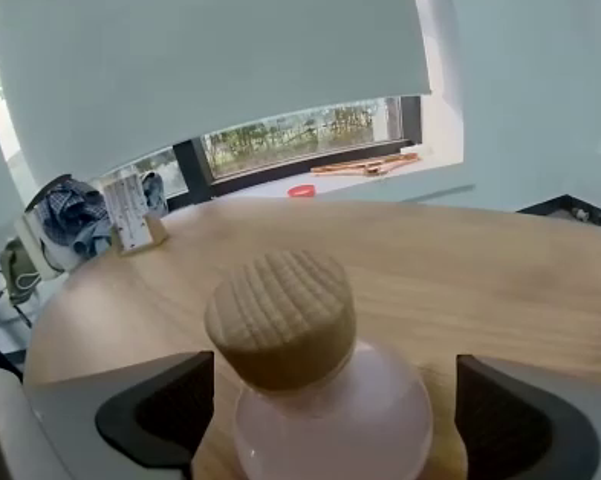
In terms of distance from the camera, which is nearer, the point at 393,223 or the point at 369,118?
the point at 393,223

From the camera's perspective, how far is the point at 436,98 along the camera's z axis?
0.680m

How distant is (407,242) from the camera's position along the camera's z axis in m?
0.223

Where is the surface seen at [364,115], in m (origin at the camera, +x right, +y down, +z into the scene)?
(0.288, -0.586, 0.974)

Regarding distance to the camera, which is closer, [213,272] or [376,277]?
[376,277]

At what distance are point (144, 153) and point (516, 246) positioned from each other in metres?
1.004

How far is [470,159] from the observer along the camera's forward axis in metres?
0.667

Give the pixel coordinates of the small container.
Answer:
[323,428]

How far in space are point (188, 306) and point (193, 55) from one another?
0.784 m

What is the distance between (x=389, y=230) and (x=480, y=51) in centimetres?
80.8

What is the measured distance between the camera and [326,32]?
1.911 ft

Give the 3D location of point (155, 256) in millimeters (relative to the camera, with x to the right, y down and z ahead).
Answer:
(-247, 26, 365)

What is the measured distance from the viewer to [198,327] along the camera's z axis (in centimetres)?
19.1

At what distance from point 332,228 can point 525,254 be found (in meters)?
0.217

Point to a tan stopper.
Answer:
(283, 315)

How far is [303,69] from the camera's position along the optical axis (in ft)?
2.087

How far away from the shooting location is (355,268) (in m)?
0.211

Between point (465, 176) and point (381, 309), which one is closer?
point (381, 309)

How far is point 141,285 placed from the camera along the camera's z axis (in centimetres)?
28.9
